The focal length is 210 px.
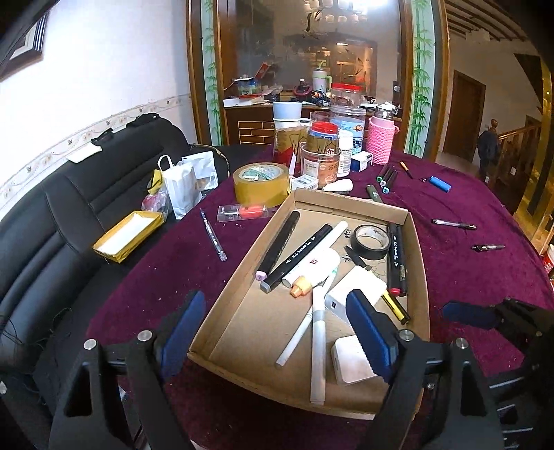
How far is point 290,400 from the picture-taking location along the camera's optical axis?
0.409 ft

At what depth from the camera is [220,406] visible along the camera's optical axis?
0.466ft

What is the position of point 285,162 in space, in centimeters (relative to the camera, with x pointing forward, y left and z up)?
(47.3, -2.3, 16.1)

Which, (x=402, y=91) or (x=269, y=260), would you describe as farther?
(x=402, y=91)

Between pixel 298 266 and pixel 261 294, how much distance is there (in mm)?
55

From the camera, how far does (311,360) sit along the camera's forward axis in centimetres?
17.9

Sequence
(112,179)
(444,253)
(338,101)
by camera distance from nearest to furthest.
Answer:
(444,253), (338,101), (112,179)

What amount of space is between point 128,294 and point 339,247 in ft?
1.01

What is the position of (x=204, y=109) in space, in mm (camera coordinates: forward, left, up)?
(1436, 574, 985)

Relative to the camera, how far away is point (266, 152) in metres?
0.63

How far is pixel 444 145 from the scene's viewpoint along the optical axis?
129.99 inches

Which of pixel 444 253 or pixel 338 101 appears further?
pixel 338 101

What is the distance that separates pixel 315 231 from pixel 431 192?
1.271ft

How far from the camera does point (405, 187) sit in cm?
46.4

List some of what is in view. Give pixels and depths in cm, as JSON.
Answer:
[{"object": "cardboard tray", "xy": [421, 277], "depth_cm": 20.8}, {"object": "larger white charger", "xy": [356, 278], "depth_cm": 21.9}, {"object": "orange-capped tube", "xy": [312, 273], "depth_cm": 23.7}, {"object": "tan tape roll", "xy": [261, 185], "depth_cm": 36.6}]

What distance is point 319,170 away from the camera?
40.8 centimetres

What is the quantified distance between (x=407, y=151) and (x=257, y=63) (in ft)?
4.18

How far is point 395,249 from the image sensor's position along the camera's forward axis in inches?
10.52
